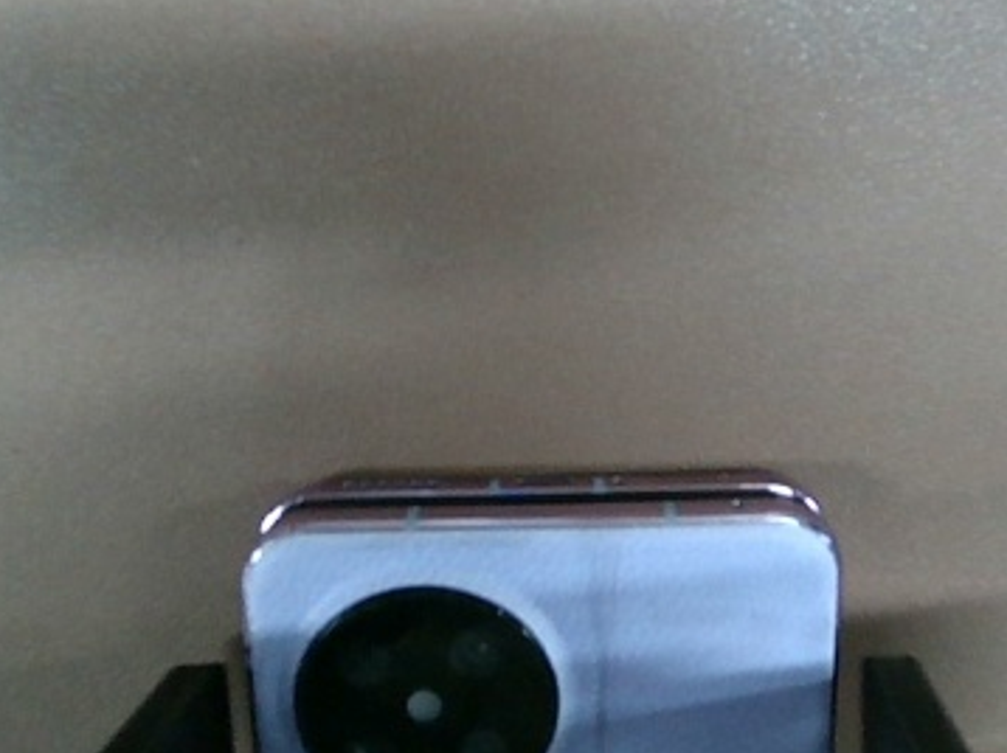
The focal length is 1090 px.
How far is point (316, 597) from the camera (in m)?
0.134
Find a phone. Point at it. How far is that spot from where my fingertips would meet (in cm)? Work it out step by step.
Where the fingertips would meet: pixel (548, 681), depth ~ 16.4 cm
Phone: pixel (544, 743), depth ~ 13.7 cm
Ahead = object depth - fingertip depth = 13.7 - 16.4 = -2.7 cm
Right of the fingertips ~ 0.1 cm
Down from the fingertips ~ -0.2 cm
Distance = sqrt(ahead**2 + right**2 + down**2) = sqrt((-2.7)**2 + 0.1**2 + (-0.2)**2) = 2.7 cm
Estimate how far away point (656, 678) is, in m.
0.138
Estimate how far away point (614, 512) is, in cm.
13.7
